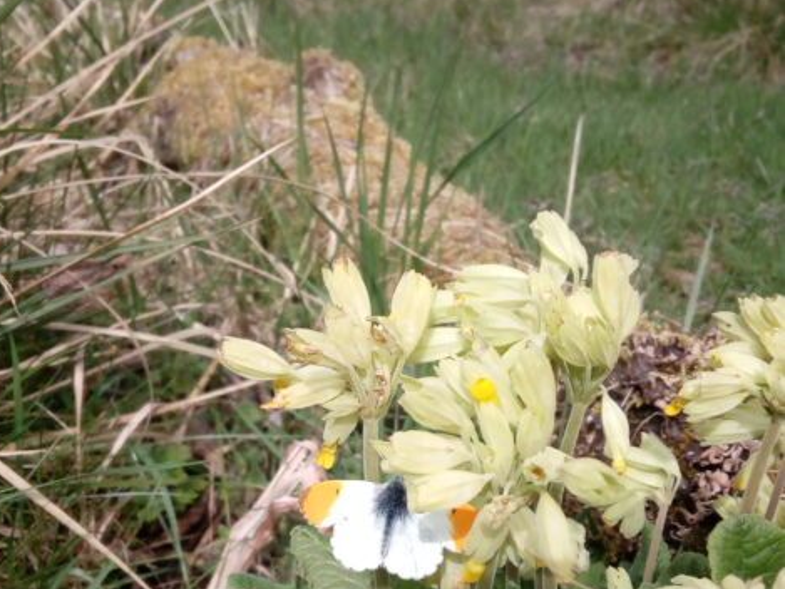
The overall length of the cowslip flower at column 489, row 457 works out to 55 millimeters.
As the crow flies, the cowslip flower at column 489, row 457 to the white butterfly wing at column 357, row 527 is 39 millimeters.
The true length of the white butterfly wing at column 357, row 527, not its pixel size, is 21 millimeters.
